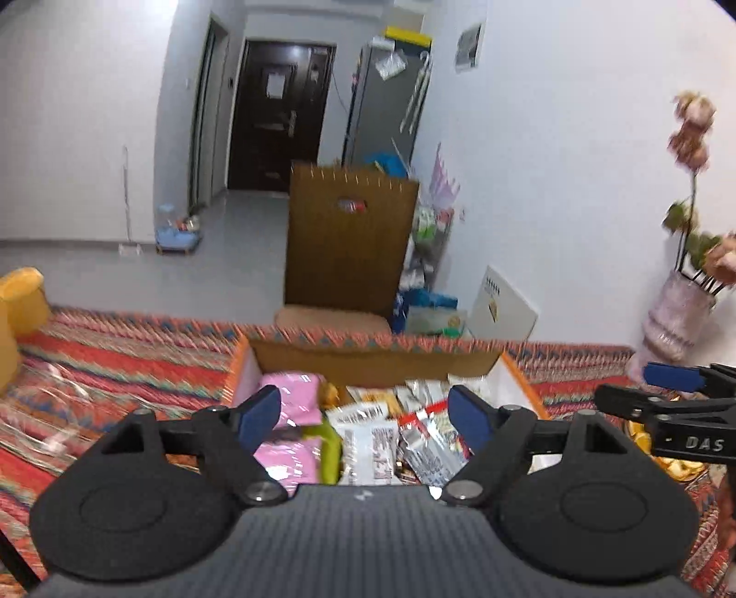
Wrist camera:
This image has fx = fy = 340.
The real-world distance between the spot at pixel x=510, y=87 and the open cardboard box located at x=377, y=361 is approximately 151.9 cm.
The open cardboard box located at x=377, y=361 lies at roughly 40.7 cm from the camera.
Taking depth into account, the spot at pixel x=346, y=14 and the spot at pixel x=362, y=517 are 488.6 cm apart.
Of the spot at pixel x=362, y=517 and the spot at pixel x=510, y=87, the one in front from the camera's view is the spot at pixel x=362, y=517.
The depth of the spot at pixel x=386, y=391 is 42.3 cm.
